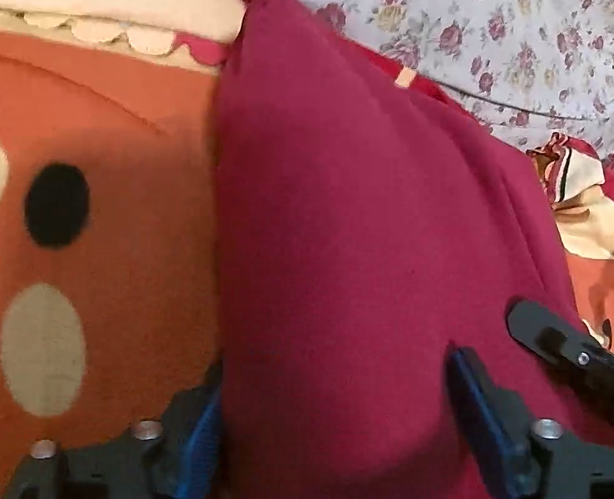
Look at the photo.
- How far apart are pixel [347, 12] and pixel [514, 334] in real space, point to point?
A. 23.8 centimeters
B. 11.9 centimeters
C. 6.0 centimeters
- A. 23.8 centimeters
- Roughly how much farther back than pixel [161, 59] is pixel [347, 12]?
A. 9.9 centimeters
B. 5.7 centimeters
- B. 5.7 centimeters
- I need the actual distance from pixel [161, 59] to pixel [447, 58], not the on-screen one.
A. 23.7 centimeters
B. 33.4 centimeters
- A. 23.7 centimeters
